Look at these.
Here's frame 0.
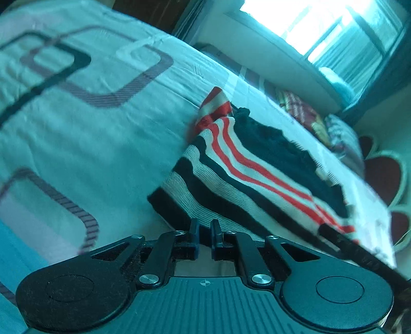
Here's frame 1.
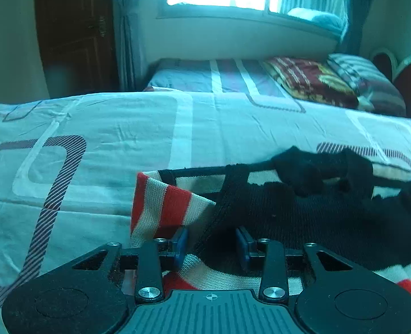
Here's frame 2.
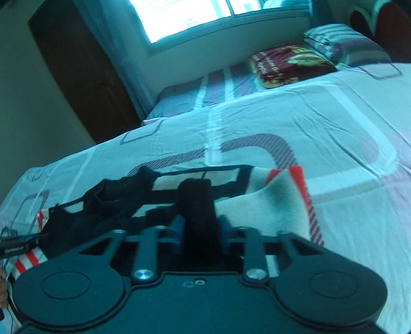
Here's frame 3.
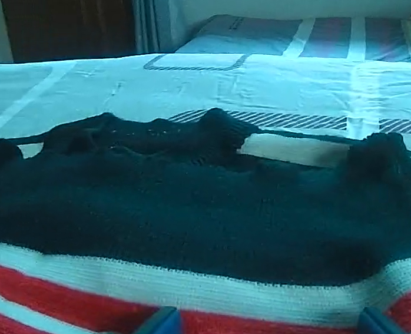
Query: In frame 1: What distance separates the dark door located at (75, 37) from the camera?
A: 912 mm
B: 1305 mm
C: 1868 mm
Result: B
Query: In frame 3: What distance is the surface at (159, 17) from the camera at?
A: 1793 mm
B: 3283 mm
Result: A
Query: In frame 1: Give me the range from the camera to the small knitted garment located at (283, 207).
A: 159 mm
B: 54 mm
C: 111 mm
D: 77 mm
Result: A
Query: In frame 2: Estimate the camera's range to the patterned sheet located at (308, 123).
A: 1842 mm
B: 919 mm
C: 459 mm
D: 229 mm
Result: D
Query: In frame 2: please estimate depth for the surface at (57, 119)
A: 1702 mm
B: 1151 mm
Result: A
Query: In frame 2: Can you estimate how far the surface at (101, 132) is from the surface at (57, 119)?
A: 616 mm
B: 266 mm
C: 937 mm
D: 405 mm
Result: A
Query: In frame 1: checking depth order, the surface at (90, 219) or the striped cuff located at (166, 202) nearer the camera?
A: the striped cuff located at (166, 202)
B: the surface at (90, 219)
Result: A
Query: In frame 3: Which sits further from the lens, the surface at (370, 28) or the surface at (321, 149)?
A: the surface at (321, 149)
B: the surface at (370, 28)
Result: B
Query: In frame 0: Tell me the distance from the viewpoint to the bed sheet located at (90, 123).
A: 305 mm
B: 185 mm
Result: B
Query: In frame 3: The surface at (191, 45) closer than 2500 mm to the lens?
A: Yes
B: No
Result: A
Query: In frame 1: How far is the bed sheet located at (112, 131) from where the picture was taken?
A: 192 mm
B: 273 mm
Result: B
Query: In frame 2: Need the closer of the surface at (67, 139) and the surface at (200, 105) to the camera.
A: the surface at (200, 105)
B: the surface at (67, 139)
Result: A
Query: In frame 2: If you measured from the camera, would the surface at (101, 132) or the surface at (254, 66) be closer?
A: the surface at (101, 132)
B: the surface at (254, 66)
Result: B
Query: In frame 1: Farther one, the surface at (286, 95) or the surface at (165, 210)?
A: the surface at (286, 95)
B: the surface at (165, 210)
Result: A
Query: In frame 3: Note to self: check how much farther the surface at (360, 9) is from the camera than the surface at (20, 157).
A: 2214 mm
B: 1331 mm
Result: B
